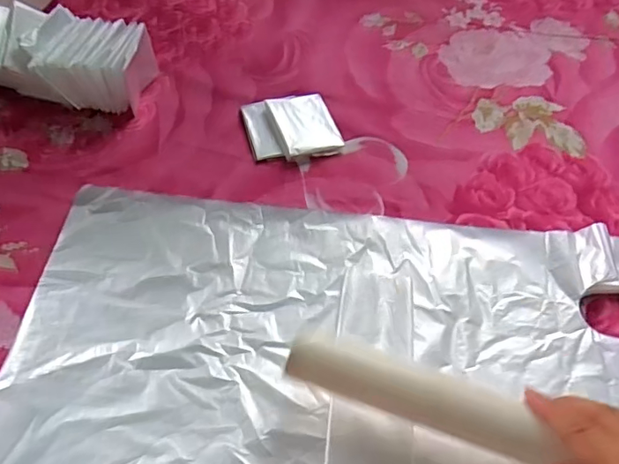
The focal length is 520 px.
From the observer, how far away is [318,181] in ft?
1.731

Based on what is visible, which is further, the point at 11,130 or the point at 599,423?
the point at 11,130

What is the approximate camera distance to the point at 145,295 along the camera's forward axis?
0.439m

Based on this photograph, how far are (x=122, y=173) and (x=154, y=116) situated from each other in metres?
0.089

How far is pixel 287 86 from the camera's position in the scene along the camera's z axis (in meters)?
0.608

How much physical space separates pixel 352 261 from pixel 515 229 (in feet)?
0.538

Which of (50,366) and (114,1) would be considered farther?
(114,1)

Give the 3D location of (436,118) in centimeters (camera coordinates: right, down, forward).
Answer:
(14.2, -12.7, 58.2)

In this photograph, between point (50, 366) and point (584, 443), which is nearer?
point (584, 443)

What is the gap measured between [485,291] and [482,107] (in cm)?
24.8

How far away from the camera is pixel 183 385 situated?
39.5 cm

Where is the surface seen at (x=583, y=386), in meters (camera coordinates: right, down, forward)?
(0.214, 0.121, 0.405)

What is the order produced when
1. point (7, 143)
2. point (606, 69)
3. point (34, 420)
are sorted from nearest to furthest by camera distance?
point (34, 420)
point (7, 143)
point (606, 69)

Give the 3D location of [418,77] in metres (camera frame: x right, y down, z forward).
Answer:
(0.131, -0.186, 0.623)

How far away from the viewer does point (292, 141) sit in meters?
0.538

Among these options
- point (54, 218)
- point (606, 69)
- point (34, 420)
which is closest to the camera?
point (34, 420)

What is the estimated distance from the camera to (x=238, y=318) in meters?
0.429

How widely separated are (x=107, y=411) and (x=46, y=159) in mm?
281

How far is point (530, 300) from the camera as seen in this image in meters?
0.451

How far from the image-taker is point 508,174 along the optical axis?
0.540 meters

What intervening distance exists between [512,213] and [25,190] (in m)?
0.477

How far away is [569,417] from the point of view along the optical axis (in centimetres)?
31.8

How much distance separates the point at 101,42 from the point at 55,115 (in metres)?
0.094
